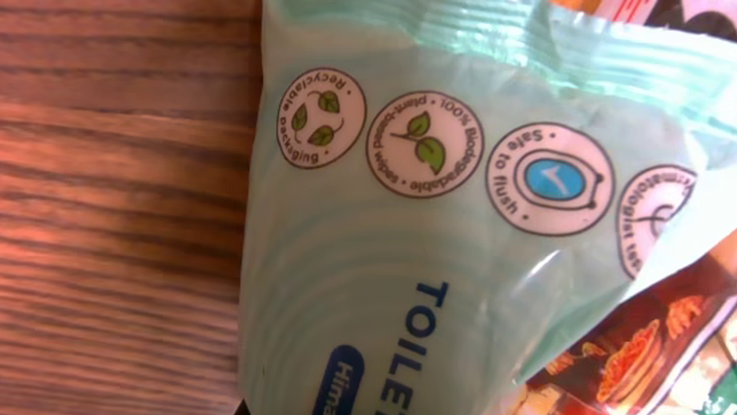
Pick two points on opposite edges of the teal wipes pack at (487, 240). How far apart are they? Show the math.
Real size ≈ 9.1 cm
Endpoints: (246, 240), (717, 240)
Size in the image = 717 - 246 = 471 px
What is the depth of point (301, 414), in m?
0.06
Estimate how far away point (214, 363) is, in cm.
10.8
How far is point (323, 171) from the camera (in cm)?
7.0
